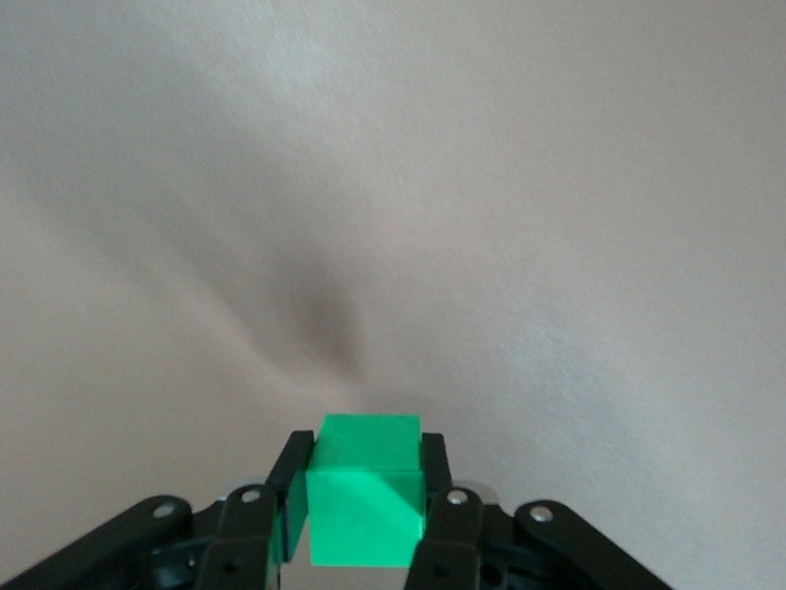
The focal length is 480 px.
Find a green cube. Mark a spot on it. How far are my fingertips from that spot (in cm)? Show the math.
Where the fingertips would meet: at (366, 480), depth ≈ 16.4 cm
Green cube: at (366, 488), depth ≈ 13.9 cm
Forward = object depth - fingertip depth = 13.9 - 16.4 = -2.5 cm
Right of the fingertips ≈ 0.1 cm
Down from the fingertips ≈ -0.7 cm
Straight-line distance = √(forward² + right² + down²) = √((-2.5)² + 0.1² + (-0.7)²) = 2.6 cm
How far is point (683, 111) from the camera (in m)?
0.20
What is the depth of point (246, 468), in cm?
23.9
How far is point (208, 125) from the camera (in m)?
0.20
